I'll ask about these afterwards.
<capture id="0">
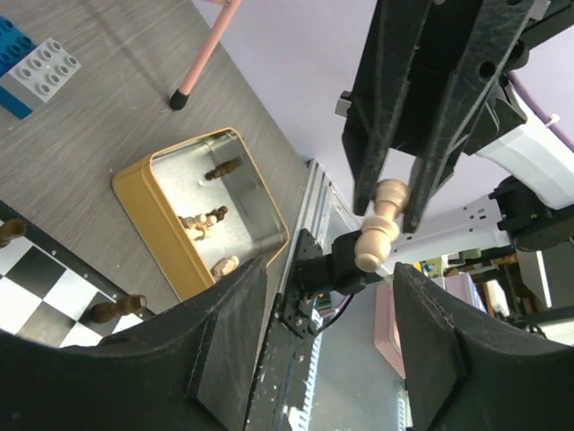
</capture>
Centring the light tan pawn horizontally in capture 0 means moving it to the left.
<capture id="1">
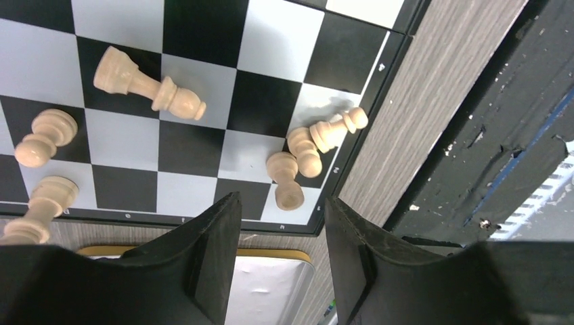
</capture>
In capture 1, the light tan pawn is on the left.
